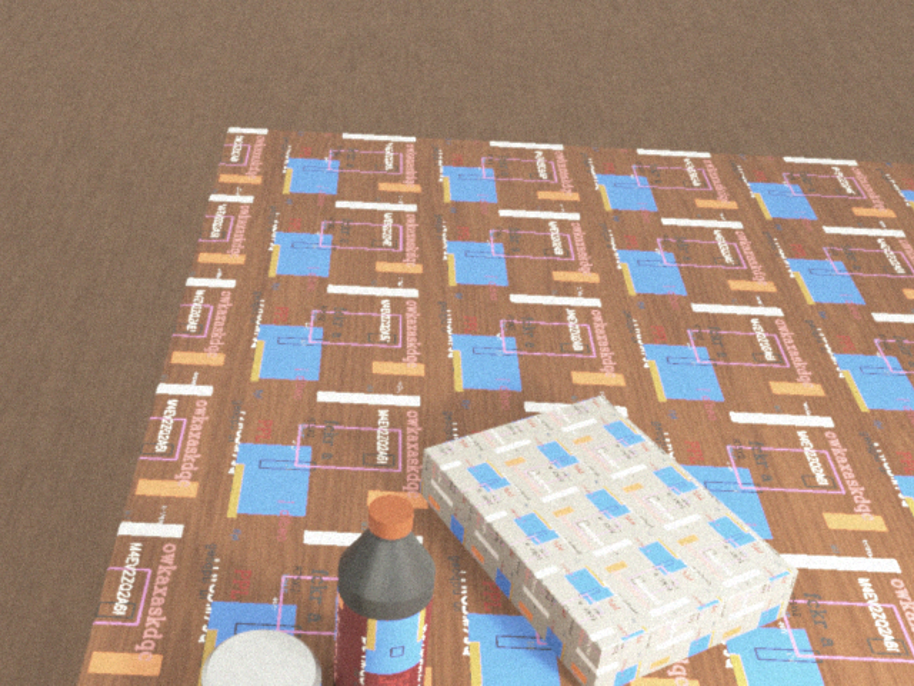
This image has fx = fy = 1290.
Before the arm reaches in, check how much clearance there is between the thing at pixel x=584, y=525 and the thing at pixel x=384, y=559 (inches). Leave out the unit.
4

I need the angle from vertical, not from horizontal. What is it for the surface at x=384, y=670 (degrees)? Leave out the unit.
0

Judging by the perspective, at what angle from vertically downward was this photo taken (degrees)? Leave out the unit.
57

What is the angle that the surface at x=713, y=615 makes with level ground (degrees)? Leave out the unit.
90

